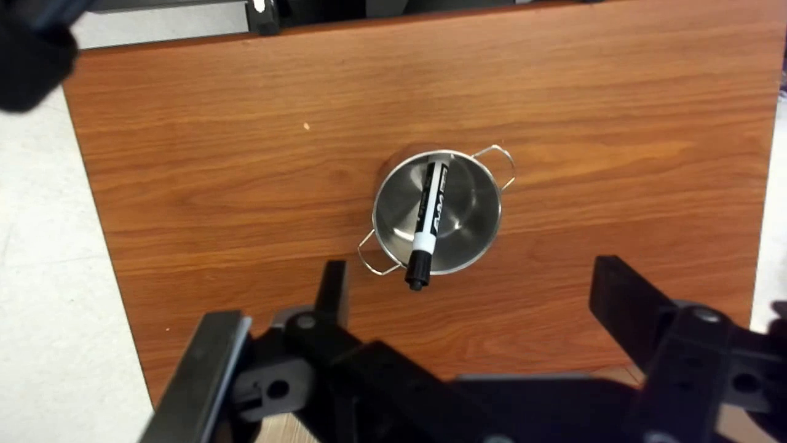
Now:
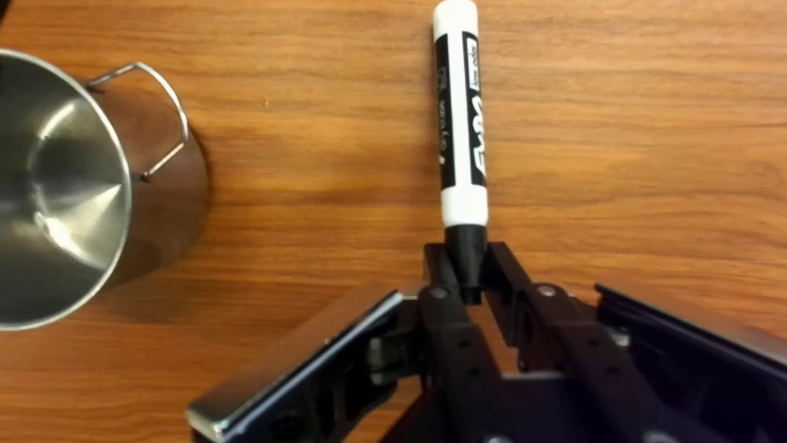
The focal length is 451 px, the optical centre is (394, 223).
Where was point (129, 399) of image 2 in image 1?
[430, 312]
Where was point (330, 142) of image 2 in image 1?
[537, 158]
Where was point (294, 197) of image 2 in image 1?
[518, 191]
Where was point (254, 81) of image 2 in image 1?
[494, 131]
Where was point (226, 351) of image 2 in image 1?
[484, 278]
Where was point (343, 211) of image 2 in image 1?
[545, 194]
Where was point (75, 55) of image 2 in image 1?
[391, 130]
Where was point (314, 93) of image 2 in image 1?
[527, 134]
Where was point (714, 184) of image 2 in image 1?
[734, 152]
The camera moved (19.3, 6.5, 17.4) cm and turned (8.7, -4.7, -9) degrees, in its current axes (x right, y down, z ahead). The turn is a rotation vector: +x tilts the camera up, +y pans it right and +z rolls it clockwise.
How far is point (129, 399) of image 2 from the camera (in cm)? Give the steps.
Same point in image 1: (430, 312)
Lens distortion: small
Corrected for the turn = (430, 312) rotated by (-8.7, 4.7, 9) degrees = (449, 395)
Parallax in x = 449 − 129 = 320 px
Pixels from centre = 449 − 394 = 55 px
Depth = (focal length × move right − pixels from centre × move ahead) ÷ parallax = (451 × 19.3 − 55 × 17.4) ÷ 320 = (8704.3 − 957) ÷ 320 = 7747.3 ÷ 320 = 24.2 cm
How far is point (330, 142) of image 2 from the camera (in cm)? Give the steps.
Same point in image 1: (537, 158)
Lens distortion: small
Corrected for the turn = (537, 158) rotated by (-8.7, 4.7, 9) degrees = (581, 252)
Parallax in x = 581 − 330 = 251 px
Pixels from centre = 581 − 394 = 187 px
Depth = (focal length × move right − pixels from centre × move ahead) ÷ parallax = (451 × 19.3 − 187 × 17.4) ÷ 251 = (8704.3 − 3253.8) ÷ 251 = 5450.5 ÷ 251 = 21.7 cm
